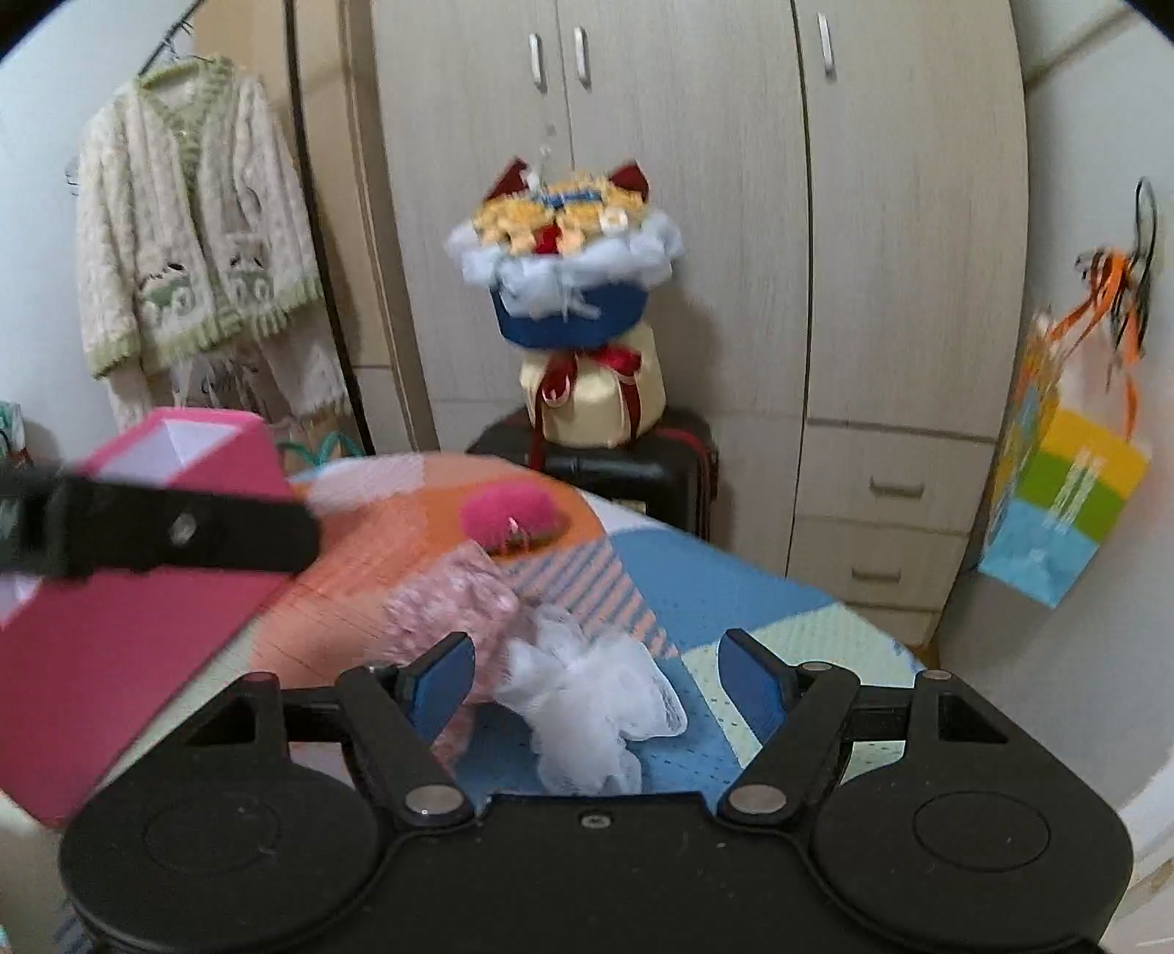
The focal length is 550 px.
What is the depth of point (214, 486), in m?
0.27
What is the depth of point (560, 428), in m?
0.72
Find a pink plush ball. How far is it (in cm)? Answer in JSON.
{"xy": [511, 514], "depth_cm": 33.7}
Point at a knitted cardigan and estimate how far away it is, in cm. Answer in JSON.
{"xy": [193, 223], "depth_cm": 73.3}
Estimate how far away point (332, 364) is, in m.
1.15
